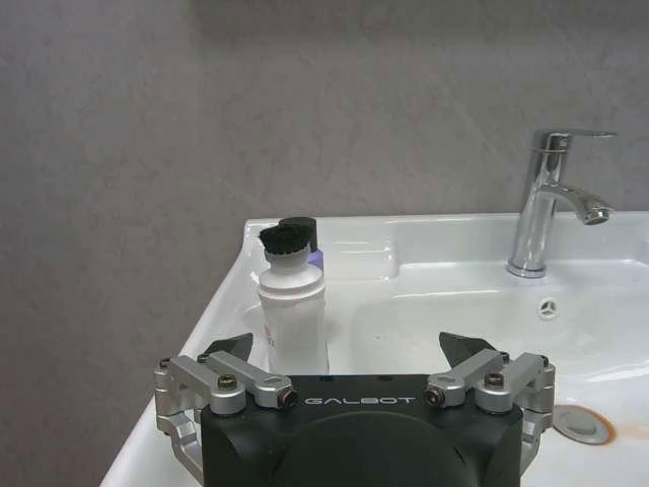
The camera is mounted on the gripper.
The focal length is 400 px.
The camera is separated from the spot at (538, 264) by 53.4 centimetres.
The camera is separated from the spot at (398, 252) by 57.1 centimetres.
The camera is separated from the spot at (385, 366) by 46.2 centimetres.
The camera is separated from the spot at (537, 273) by 53.2 centimetres.
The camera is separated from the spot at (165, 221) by 58.9 centimetres.
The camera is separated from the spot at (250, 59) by 52.4 centimetres.
